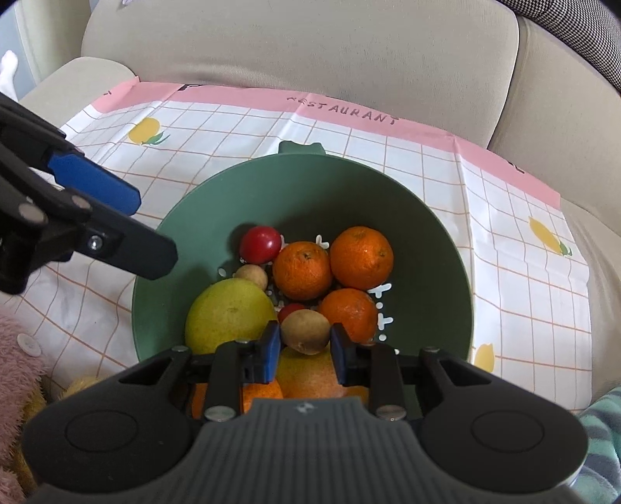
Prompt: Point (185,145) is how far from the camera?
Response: 0.317 metres.

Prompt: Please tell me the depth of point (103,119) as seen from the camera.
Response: 0.388 metres.

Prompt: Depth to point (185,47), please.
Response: 0.414 metres.

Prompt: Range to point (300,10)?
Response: 0.347 metres.

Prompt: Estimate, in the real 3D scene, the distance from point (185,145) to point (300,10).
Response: 0.306 metres.

